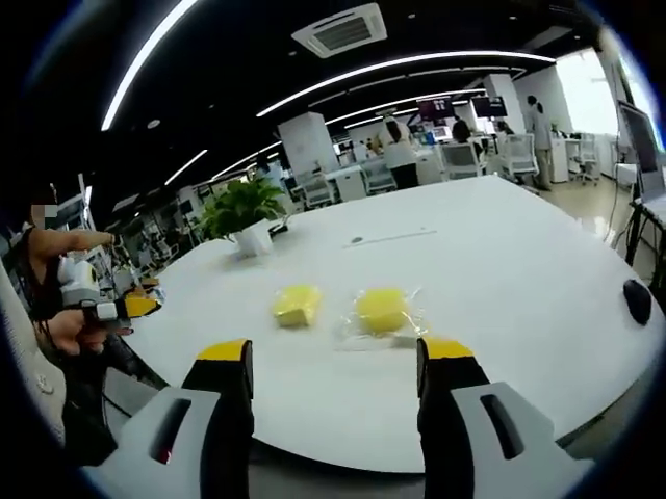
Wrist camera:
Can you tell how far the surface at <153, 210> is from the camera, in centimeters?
448.2 centimeters.
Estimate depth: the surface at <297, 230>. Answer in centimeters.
106.0 centimeters.
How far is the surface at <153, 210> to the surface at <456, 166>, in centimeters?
683.4 centimeters.
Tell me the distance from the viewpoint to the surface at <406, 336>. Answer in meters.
0.300 meters.
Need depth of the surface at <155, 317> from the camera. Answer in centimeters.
63.3 centimeters.
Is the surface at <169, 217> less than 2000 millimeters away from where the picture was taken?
No.
